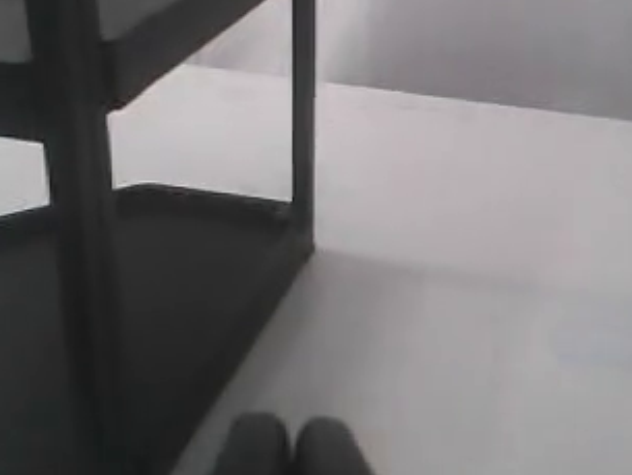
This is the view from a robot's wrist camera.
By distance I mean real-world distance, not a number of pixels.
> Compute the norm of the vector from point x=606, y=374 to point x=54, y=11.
About 30.9 cm.
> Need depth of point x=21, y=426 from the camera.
About 44.0 cm.
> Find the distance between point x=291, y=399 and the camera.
About 45.9 cm.
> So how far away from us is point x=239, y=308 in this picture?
About 48.4 cm.
